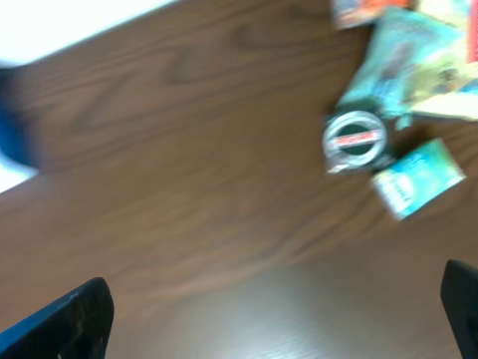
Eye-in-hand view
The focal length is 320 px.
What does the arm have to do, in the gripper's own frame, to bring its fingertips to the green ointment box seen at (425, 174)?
6.3 inches to the right, then 2.4 inches down, then 9.1 inches forward
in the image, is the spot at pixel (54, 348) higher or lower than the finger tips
lower
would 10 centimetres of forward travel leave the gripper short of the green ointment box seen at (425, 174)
yes
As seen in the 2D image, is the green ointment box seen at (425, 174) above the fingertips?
yes
